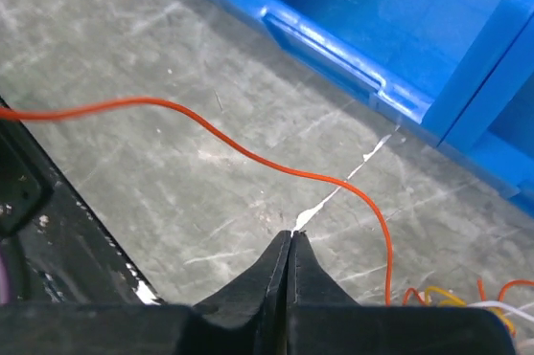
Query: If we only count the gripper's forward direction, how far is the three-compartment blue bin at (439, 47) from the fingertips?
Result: 14 centimeters.
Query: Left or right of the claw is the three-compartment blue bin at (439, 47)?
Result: Right.
